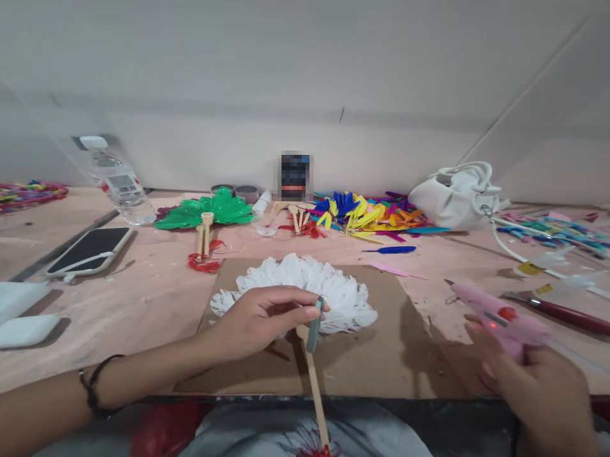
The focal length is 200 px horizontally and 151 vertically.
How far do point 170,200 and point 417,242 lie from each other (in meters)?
0.66

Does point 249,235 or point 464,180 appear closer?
point 249,235

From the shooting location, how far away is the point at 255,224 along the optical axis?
481 mm

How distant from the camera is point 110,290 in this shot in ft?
0.95

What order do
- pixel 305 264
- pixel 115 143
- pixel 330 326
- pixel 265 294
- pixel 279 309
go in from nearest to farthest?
pixel 265 294 → pixel 279 309 → pixel 330 326 → pixel 305 264 → pixel 115 143

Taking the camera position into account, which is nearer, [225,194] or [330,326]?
[330,326]

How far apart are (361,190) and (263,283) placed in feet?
1.62

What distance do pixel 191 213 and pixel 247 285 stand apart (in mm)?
280

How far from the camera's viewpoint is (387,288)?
0.36 m

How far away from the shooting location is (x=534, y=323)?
0.688 feet

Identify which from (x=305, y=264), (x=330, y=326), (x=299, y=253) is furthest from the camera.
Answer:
(x=299, y=253)

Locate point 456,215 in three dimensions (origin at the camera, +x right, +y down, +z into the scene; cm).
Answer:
(35.7, -4.2, 51.3)

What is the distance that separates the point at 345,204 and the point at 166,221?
18.09 inches

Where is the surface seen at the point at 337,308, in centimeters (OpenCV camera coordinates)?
(4.6, 15.3, 29.6)

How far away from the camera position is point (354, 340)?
270 mm

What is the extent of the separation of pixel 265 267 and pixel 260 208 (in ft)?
0.81

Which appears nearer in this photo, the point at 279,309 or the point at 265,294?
the point at 265,294

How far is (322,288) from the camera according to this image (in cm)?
32.1

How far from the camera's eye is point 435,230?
1.751 ft

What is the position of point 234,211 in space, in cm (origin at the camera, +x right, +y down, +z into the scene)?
(-17.8, -5.5, 49.3)

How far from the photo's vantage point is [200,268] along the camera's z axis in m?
0.35

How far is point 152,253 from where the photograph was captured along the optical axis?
0.37 m

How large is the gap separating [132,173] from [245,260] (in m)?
0.31
